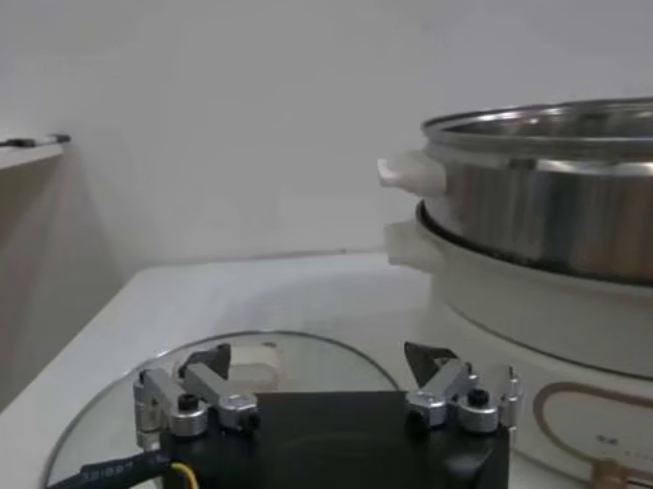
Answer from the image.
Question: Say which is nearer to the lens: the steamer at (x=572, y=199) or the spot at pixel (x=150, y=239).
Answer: the steamer at (x=572, y=199)

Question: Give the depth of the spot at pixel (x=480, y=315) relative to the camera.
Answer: approx. 30.6 centimetres

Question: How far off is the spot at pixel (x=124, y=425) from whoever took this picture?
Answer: approx. 35.8 centimetres

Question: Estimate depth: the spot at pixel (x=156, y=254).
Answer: approx. 70.8 centimetres

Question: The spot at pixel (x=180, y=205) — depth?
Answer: approx. 68.1 centimetres

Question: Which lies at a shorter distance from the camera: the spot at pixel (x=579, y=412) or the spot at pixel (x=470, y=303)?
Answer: the spot at pixel (x=579, y=412)

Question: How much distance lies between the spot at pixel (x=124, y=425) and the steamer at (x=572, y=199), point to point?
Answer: approx. 36.9 centimetres

